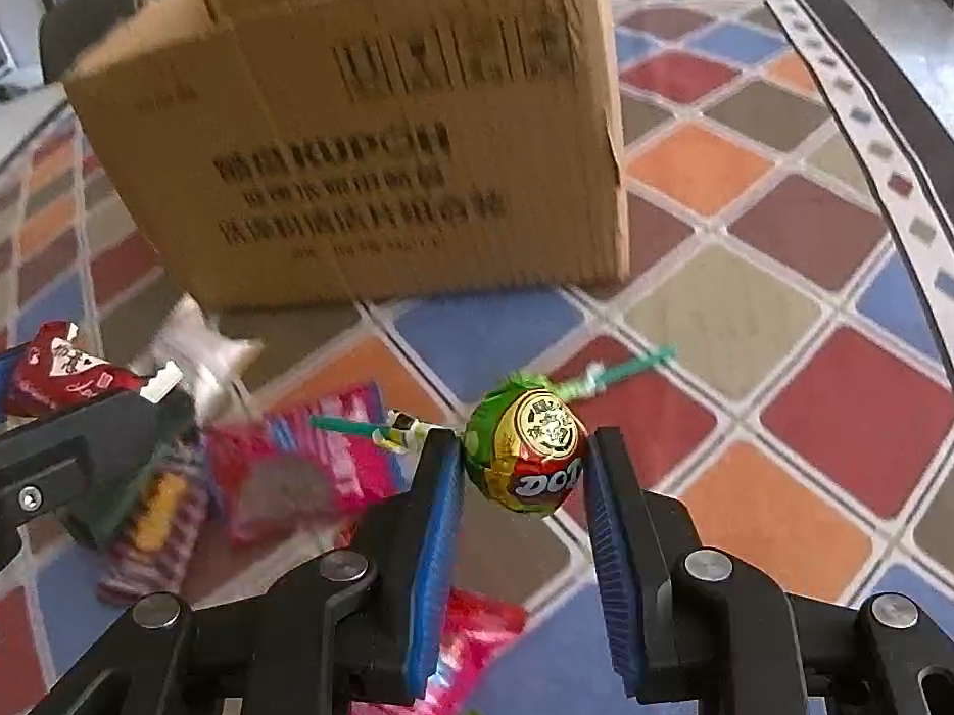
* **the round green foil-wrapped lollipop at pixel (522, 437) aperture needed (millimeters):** 23
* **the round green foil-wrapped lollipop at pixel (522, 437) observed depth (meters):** 0.11
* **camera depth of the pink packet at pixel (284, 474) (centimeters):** 21
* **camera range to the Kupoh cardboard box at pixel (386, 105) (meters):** 0.22
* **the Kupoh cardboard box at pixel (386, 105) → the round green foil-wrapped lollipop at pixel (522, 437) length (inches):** 6
